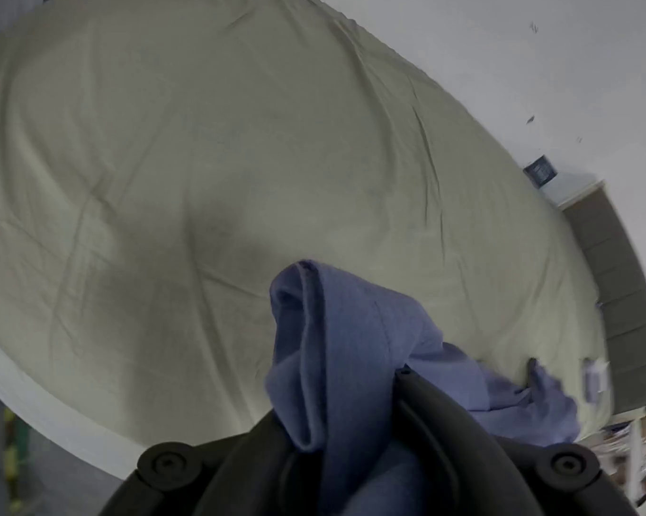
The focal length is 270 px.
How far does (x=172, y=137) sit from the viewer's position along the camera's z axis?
24.0cm

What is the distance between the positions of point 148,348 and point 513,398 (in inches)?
16.03

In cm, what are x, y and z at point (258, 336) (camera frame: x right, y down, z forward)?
(-5.3, 6.4, 21.0)

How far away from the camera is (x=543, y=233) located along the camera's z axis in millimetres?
594

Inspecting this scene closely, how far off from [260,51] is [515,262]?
613mm

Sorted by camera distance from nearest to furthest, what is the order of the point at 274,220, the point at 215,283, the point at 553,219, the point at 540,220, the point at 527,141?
the point at 215,283 → the point at 274,220 → the point at 540,220 → the point at 553,219 → the point at 527,141

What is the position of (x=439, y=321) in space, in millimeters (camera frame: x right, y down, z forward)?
(135, 78, 293)

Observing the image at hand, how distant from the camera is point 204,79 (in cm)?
28.4

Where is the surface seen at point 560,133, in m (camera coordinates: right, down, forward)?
(1.092, -0.583, 0.818)

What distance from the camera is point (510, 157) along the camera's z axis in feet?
2.567

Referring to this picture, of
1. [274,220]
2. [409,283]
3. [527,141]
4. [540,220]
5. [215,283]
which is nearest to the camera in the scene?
[215,283]

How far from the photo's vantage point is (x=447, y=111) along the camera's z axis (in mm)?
629

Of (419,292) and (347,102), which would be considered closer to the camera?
(419,292)

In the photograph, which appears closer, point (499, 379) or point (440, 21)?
point (499, 379)

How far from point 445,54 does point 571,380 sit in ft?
3.803

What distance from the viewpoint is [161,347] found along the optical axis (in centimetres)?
17.5

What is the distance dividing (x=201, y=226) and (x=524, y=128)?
1.335 meters

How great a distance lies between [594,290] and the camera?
0.724 metres

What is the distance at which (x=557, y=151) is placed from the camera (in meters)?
0.898

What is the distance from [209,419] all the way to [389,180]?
34.4 cm

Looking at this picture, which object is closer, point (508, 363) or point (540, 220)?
point (508, 363)

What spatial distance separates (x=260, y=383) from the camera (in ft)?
0.641

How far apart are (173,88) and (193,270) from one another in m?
0.234
